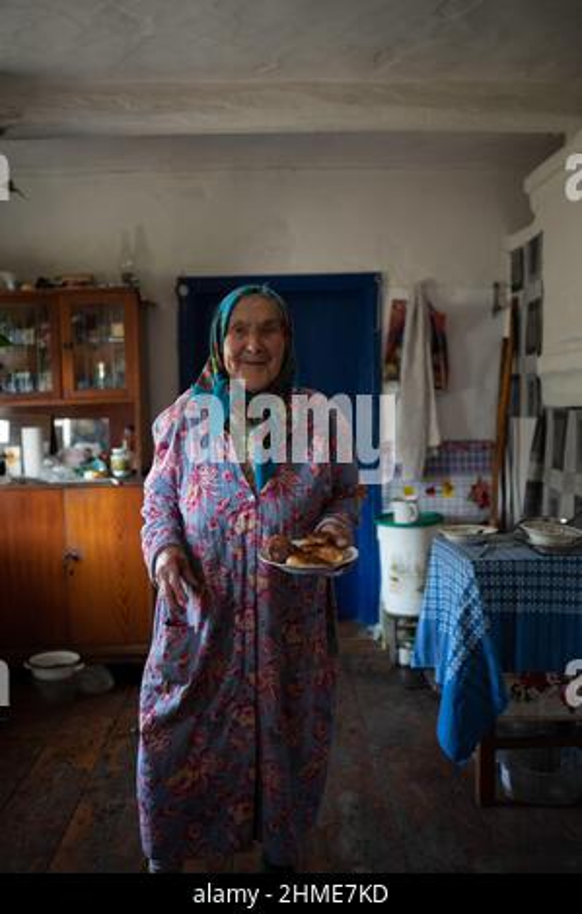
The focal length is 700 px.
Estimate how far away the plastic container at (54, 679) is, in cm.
295.7
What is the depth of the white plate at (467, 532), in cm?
237.7
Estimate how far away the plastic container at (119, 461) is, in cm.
333.4
